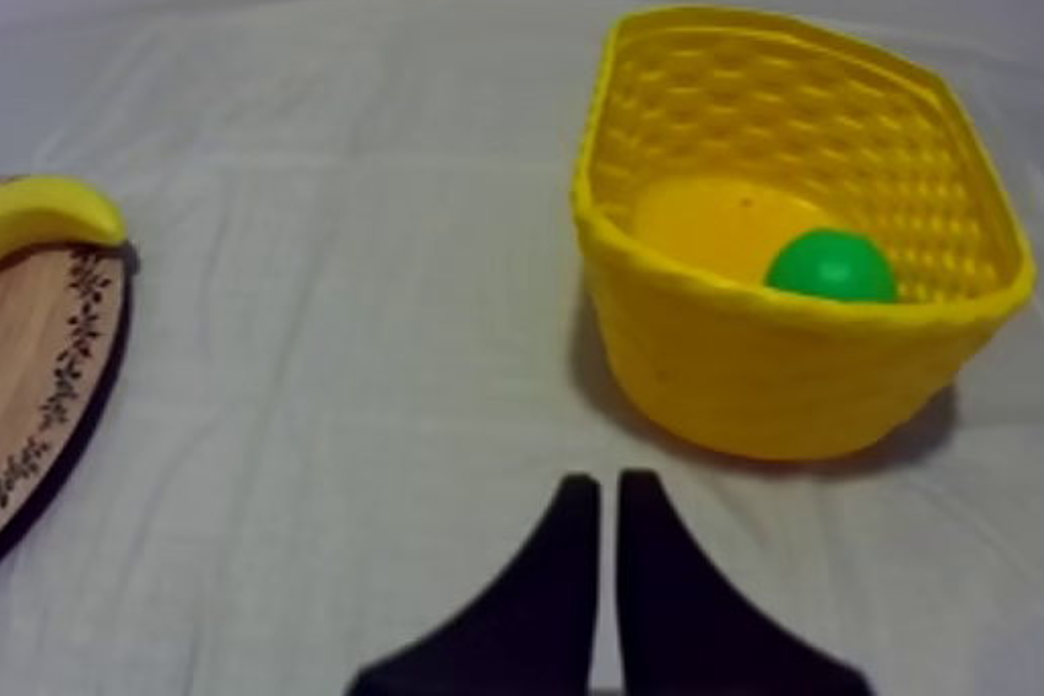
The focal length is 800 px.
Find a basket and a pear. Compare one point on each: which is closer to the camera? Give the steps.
Basket: pixel (788, 369), depth ≈ 26.4 cm
Pear: pixel (831, 267), depth ≈ 31.9 cm
Compare the depths: 26.4 < 31.9
Answer: basket
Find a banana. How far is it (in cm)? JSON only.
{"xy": [17, 222], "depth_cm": 32.2}
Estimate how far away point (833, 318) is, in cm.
24.3
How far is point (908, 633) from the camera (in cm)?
27.4
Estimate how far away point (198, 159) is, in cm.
41.6
